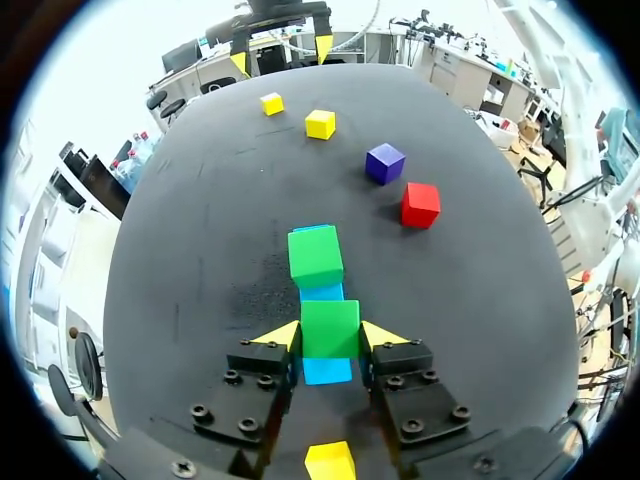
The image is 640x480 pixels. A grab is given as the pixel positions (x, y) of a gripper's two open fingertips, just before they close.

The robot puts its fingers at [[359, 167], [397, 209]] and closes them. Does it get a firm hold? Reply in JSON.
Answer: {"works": false, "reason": "blocked"}

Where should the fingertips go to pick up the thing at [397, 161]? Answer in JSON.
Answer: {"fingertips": [[364, 153], [404, 188]]}

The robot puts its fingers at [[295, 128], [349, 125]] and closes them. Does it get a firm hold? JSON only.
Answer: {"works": true}

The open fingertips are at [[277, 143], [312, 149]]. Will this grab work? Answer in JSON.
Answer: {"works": false, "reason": "misses"}

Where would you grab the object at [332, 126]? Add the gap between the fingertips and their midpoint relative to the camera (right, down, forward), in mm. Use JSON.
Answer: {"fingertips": [[304, 127], [339, 132]], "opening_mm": 53, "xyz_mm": [-12, -161, 264]}

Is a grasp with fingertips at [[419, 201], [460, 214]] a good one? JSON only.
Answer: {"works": false, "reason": "finger_hits_object"}

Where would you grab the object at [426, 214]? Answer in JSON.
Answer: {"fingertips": [[391, 206], [440, 214]]}

